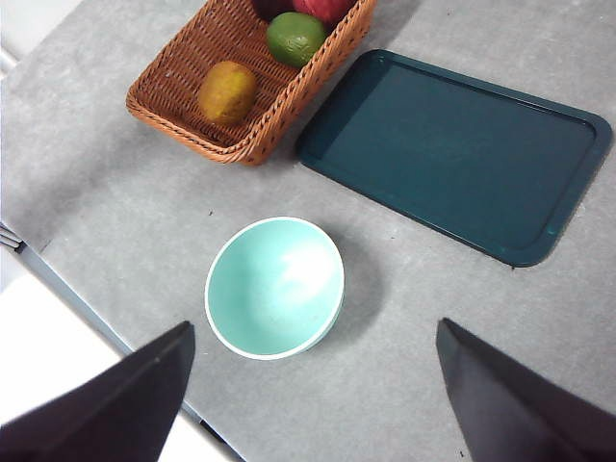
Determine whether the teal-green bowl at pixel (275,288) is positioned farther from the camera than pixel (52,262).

No

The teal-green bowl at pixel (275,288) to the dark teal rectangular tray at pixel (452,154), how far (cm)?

21.1 cm

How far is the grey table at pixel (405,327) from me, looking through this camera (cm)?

36.4 cm

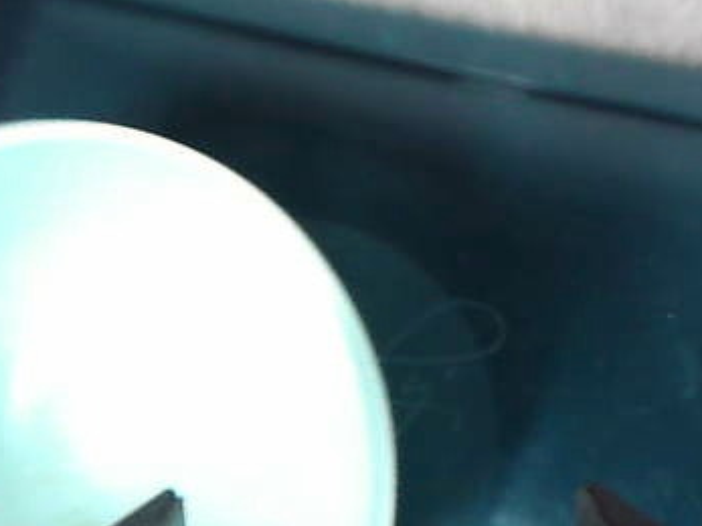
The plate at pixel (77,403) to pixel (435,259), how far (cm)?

8.5 cm

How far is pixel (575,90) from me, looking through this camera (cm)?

18.6 cm

